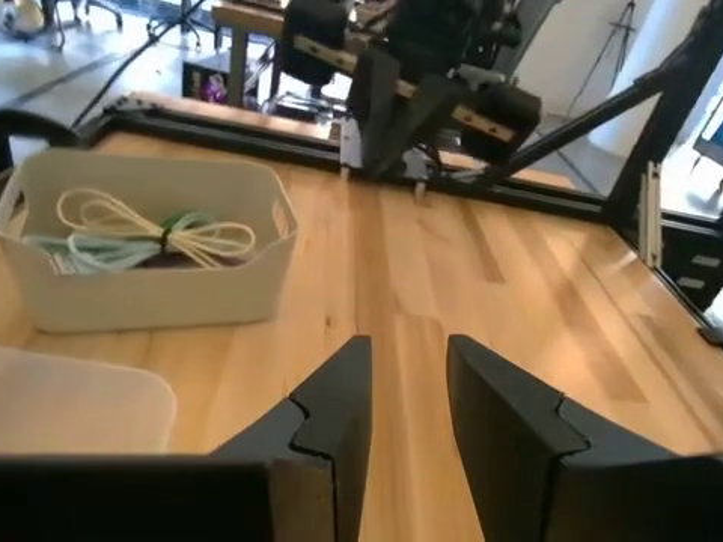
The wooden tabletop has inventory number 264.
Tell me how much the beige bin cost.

Can't tell from the photo.

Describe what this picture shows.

A dark two-fingered gripper faces a wooden tabletop with a beige bin of coiled cords on the left and black robotic equipment at the far edge.

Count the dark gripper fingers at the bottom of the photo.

There are two dark gripper fingers.

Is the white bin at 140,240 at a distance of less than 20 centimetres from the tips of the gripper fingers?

no

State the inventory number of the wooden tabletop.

The wooden tabletop's inventory number is 264.

